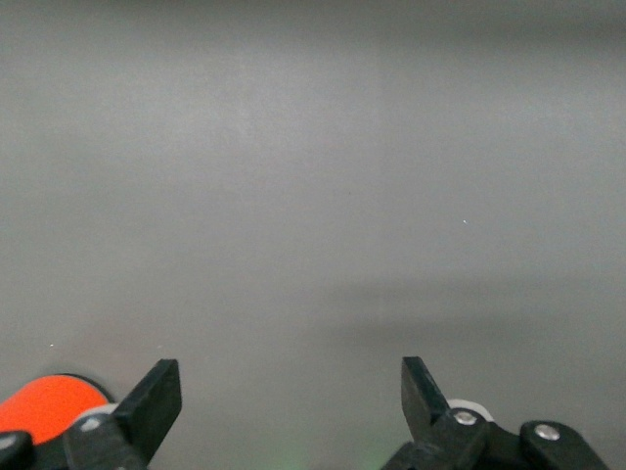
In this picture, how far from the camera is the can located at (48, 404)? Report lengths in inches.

Somewhere near 24.1 in.

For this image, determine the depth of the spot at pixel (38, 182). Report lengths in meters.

Close to 0.598 m.

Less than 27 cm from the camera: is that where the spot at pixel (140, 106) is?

No.

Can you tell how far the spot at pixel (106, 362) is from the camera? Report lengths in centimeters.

The depth is 63.9 cm.

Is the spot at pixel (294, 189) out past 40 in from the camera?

No.

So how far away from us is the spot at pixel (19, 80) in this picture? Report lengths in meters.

Around 0.577 m.

